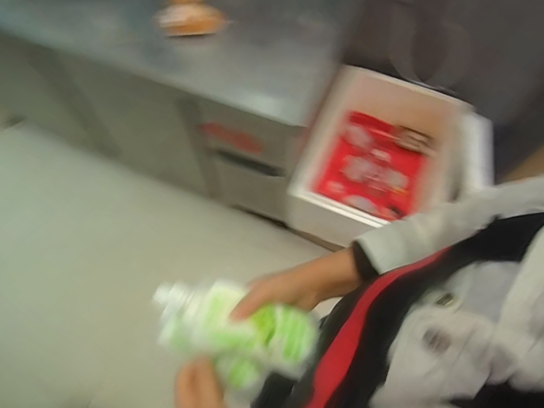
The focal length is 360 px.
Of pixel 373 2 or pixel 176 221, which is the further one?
pixel 176 221

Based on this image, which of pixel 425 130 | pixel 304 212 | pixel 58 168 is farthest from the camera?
pixel 58 168

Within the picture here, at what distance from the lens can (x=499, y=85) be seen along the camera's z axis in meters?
1.420

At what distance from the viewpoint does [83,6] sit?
1393mm

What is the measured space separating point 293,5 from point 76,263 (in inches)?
71.54

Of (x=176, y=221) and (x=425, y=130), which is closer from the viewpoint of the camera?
(x=425, y=130)

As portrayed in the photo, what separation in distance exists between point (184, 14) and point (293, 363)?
0.943 m

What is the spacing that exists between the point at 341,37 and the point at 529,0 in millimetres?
595

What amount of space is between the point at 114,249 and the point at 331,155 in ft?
4.848

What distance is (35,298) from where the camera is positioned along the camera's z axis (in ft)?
6.488

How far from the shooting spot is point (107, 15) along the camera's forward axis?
4.626 ft

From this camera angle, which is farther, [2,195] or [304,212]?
[2,195]

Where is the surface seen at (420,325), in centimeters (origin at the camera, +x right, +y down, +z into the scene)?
(7.5, 6.1, 17.5)

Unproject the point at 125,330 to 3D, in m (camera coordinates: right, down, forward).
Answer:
(-0.855, 0.740, 2.093)

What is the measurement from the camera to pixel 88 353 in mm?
2016

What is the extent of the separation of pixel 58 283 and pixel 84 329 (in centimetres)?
29.9

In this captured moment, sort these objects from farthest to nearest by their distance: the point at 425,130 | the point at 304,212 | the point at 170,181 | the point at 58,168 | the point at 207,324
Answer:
the point at 58,168 → the point at 170,181 → the point at 425,130 → the point at 304,212 → the point at 207,324

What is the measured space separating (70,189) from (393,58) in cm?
187.0

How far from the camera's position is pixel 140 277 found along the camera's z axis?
221.1cm

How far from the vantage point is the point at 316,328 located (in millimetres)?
429

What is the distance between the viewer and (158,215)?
2.261m

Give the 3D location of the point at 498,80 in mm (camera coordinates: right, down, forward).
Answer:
(907, -492, 1403)

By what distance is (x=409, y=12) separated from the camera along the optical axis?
3.872ft
